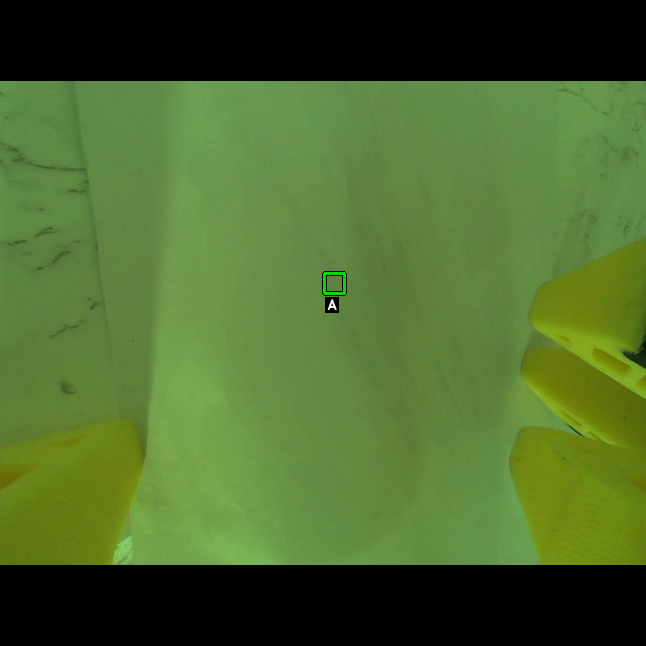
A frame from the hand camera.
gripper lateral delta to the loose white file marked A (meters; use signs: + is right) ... 0.002
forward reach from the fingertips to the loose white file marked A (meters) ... 0.044
